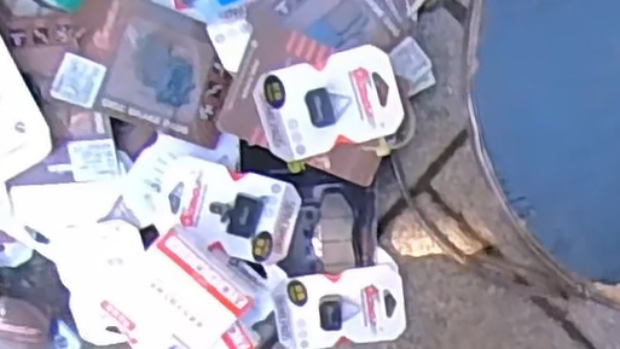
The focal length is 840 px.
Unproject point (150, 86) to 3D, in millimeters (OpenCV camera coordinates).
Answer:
(-109, -60, 605)

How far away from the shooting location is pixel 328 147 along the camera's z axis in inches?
23.99

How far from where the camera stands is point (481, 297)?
651mm

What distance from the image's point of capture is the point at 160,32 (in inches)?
23.92

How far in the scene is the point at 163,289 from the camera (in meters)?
0.598

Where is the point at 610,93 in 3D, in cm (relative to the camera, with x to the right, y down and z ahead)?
(13.6, -3.7, 37.4)

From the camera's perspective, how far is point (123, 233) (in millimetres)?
627

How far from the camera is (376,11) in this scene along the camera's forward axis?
61.8cm

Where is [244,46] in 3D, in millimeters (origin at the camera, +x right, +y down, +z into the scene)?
(-45, -90, 615)

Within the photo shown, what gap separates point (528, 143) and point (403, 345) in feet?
1.035

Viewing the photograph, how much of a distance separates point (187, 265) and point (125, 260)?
0.217 feet

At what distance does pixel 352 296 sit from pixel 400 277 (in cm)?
4.0

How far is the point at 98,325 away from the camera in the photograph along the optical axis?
2.126 ft

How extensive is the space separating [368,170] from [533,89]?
9.83 inches

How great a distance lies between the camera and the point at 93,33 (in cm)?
59.6

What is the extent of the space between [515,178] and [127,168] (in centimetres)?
32.6

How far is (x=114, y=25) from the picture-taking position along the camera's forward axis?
598 mm
